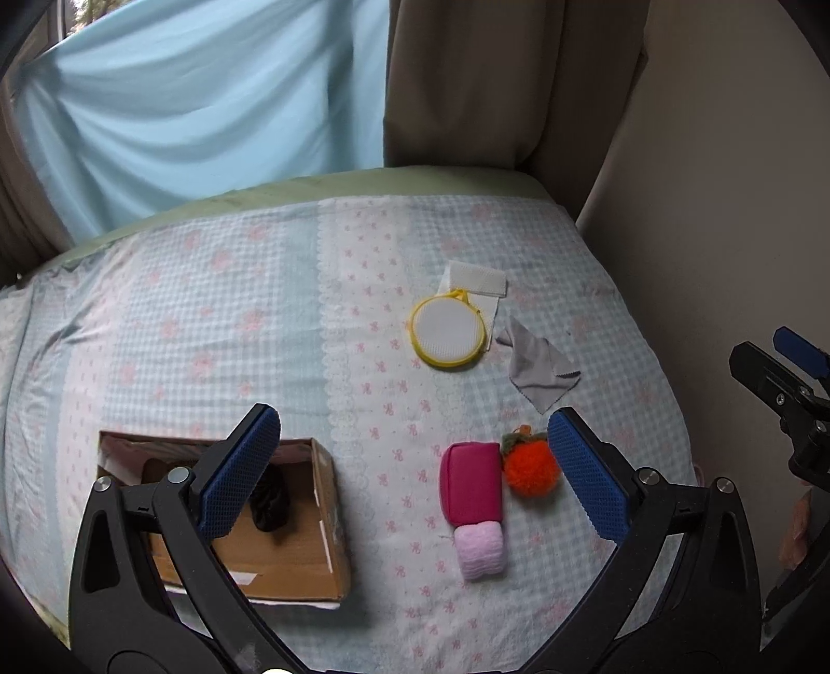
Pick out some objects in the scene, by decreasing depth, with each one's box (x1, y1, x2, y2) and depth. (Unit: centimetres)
yellow round mesh pouch: [409, 290, 486, 368]; 44.7 cm
gray cloth: [496, 316, 581, 414]; 43.2 cm
magenta pouch: [439, 442, 503, 527]; 31.6 cm
orange pom-pom: [503, 440, 561, 497]; 31.1 cm
black object: [249, 464, 290, 532]; 28.8 cm
pink fuzzy cloth: [454, 521, 505, 580]; 26.6 cm

